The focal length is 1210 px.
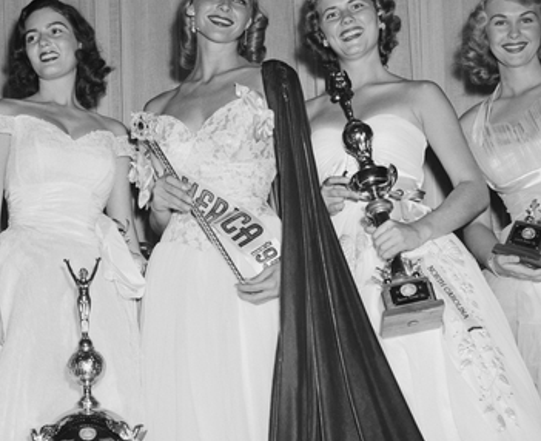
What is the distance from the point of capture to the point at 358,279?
2957 mm

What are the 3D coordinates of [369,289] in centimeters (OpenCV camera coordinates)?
(24, 17, 294)

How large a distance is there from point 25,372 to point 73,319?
183mm

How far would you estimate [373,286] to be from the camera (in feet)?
9.64

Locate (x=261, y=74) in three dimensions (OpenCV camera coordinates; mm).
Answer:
(-26, -374, 3164)

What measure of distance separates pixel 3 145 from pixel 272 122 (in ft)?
2.28

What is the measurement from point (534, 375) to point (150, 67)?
1823mm

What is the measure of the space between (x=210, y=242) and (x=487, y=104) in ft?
3.44

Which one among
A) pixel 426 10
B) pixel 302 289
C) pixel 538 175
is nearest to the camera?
pixel 302 289

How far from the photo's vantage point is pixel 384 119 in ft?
10.4

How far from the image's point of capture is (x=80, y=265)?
2996 mm

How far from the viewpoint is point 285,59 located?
4.26 meters

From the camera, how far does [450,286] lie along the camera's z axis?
2.95 metres

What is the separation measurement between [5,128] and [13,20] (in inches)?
47.6

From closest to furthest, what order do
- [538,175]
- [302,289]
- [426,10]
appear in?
[302,289], [538,175], [426,10]

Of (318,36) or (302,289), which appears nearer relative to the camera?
(302,289)

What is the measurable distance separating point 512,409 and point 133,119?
4.01ft

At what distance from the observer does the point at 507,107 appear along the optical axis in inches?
137

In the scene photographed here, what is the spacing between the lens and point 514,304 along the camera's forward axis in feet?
10.5

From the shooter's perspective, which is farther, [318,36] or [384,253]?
[318,36]

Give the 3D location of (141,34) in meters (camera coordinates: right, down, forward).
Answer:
(-0.45, -0.65, 4.26)

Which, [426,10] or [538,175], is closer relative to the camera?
[538,175]

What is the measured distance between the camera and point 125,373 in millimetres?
2885
